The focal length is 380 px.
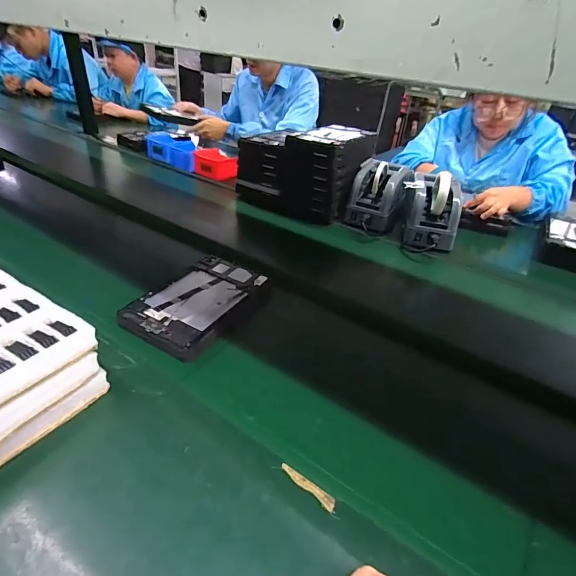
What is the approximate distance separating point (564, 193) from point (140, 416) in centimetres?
124.8

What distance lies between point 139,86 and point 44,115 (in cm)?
72.8

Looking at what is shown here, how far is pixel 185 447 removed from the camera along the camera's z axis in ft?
1.479

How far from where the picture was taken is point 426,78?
188mm

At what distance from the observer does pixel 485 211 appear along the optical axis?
100.2 centimetres

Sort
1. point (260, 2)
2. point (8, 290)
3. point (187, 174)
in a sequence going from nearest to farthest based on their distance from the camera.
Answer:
point (260, 2)
point (8, 290)
point (187, 174)

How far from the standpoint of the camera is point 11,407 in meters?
0.405

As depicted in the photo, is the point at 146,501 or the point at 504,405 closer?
the point at 146,501

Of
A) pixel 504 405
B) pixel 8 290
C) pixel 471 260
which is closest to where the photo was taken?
pixel 8 290

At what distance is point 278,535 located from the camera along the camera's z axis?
381mm

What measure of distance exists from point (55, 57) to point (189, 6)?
2.356 m

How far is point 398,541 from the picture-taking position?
0.391 metres

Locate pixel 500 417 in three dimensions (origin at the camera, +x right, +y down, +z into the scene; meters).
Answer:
(0.342, 0.208, 0.613)

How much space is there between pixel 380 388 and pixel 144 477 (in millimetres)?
471

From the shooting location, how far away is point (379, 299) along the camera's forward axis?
110.5cm

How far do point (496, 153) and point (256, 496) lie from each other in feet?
4.016

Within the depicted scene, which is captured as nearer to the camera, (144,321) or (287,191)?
(144,321)

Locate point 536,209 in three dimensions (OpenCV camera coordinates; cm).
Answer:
(69.2, -21.8, 106.1)

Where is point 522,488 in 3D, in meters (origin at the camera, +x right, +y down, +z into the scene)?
(0.367, 0.315, 0.596)

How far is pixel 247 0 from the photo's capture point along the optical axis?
0.220 meters

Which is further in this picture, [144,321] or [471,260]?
[471,260]

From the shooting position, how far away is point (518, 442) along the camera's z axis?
1.954 feet

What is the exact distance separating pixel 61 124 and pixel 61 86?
0.720 ft
